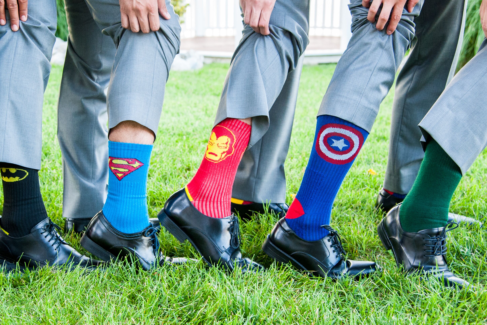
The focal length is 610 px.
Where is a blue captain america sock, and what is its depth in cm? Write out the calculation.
Position in the image: (324, 175)
Edge pixels: (301, 237), (345, 120)
Apparent size = sqrt((345 - 301)^2 + (237 - 120)^2) = 125 px
Actual size: about 26.2 cm
Distance = focal length * actual size / apparent size = 610 * 26.2 / 125 = 127.9 cm
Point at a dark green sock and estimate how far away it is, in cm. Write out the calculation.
Position in the image: (430, 191)
Edge pixels: (415, 231), (445, 151)
Apparent size = sqrt((445 - 415)^2 + (231 - 151)^2) = 85 px
Actual size: about 17.7 cm
Distance = focal length * actual size / apparent size = 610 * 17.7 / 85 = 127.0 cm
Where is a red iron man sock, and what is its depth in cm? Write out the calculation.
Position in the image: (219, 168)
Edge pixels: (204, 214), (236, 119)
Apparent size = sqrt((236 - 204)^2 + (214 - 119)^2) = 100 px
Actual size: about 21.3 cm
Distance = focal length * actual size / apparent size = 610 * 21.3 / 100 = 129.9 cm
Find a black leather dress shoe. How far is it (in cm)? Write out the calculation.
Position in the image: (313, 254)
Edge pixels: (265, 238), (374, 271)
Apparent size = sqrt((374 - 265)^2 + (271 - 238)^2) = 114 px
Actual size: about 24.1 cm
Distance = focal length * actual size / apparent size = 610 * 24.1 / 114 = 129.0 cm
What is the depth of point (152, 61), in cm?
125.5
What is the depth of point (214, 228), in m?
1.285
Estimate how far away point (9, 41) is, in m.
1.246
